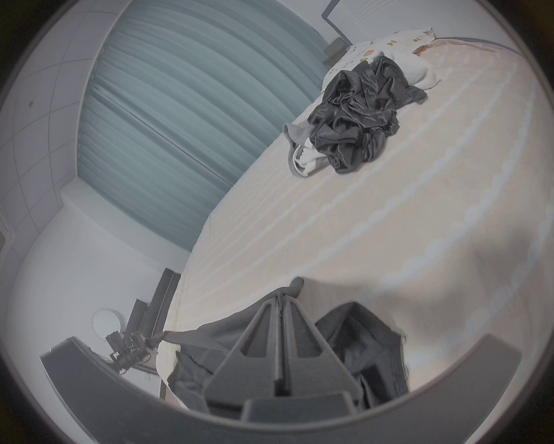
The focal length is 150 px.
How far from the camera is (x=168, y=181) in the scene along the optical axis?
4.945 ft

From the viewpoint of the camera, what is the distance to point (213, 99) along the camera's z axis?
103.1 centimetres

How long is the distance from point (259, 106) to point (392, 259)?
1.482 m

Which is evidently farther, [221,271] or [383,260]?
[221,271]

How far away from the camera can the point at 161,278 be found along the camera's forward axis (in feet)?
5.899

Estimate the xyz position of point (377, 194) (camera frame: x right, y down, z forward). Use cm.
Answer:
(13.8, -3.9, 18.2)

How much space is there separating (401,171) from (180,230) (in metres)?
2.482

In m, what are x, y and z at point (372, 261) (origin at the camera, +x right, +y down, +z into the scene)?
(0.105, 0.043, 0.145)

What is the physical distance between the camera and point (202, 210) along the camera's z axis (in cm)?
181.9

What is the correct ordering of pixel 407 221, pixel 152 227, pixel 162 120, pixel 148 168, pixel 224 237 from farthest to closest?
pixel 152 227, pixel 148 168, pixel 162 120, pixel 224 237, pixel 407 221

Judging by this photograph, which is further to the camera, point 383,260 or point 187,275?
point 187,275

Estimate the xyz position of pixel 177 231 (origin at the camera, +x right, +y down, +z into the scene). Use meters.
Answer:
(-1.534, 0.149, 2.033)

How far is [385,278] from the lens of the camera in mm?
124

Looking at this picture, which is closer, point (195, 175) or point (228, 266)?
point (228, 266)

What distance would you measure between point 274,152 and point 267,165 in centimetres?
11.4

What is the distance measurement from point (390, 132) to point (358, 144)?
7.4 cm

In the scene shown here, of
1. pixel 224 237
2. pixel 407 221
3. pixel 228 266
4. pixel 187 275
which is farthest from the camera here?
pixel 187 275

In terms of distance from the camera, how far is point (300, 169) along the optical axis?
35.5 cm

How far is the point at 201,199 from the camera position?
1.718 metres

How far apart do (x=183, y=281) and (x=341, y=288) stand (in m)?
1.056

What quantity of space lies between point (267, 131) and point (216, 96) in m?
0.571

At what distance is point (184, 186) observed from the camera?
1574 millimetres

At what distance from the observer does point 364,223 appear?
177 mm
